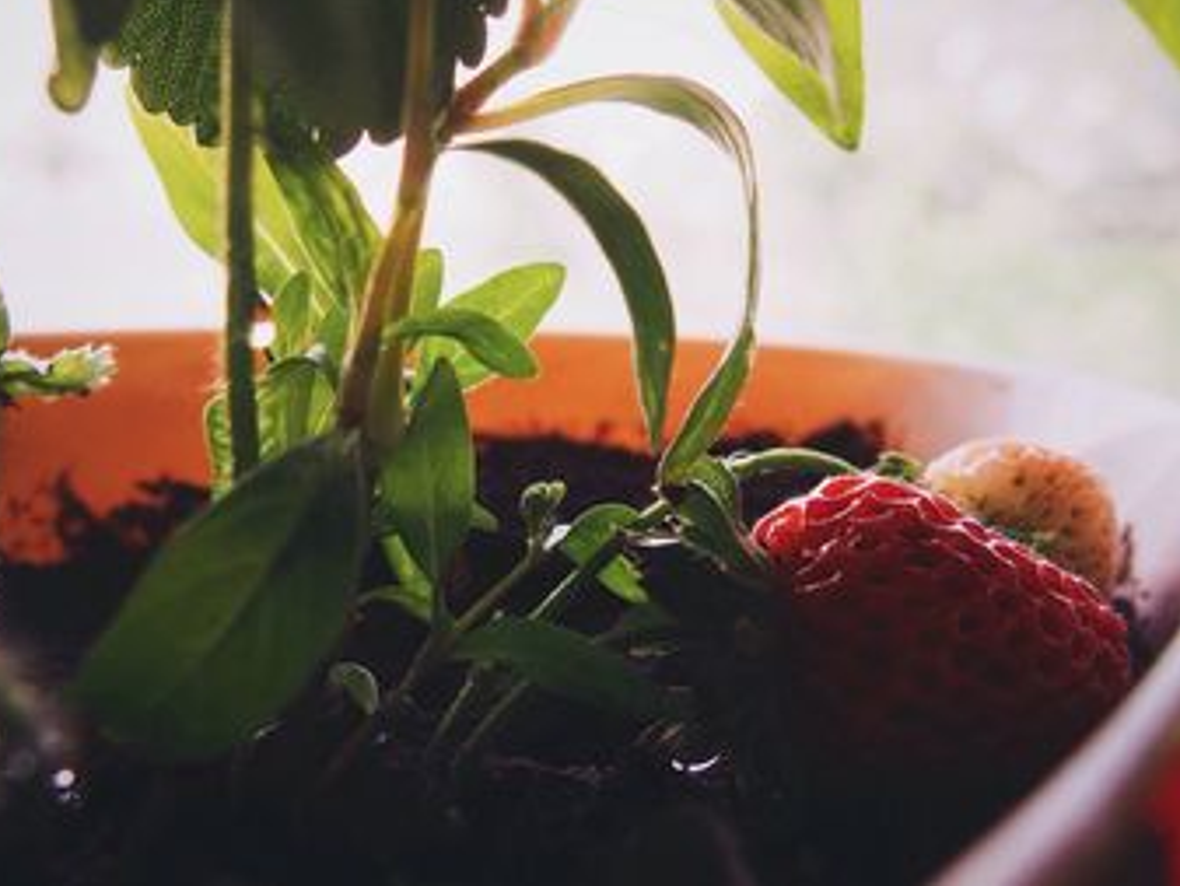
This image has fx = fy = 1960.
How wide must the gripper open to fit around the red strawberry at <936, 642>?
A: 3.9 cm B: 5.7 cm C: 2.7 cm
C: 2.7 cm
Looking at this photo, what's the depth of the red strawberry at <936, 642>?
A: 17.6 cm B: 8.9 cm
A: 17.6 cm
